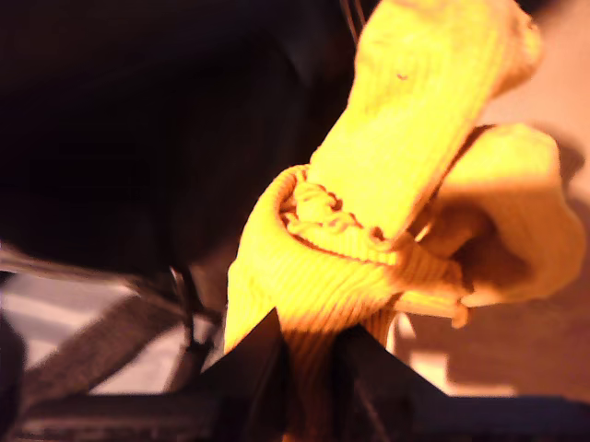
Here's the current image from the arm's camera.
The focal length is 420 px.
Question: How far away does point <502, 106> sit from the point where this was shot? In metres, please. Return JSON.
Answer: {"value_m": 0.312}

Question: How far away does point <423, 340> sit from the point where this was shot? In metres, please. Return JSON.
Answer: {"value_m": 0.289}

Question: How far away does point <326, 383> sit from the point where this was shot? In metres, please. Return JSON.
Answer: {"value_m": 0.113}

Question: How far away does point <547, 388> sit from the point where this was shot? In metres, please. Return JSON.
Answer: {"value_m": 0.261}

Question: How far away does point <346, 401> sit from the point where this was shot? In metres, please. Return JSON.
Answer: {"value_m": 0.097}

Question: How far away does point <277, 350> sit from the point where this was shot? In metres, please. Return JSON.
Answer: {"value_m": 0.097}

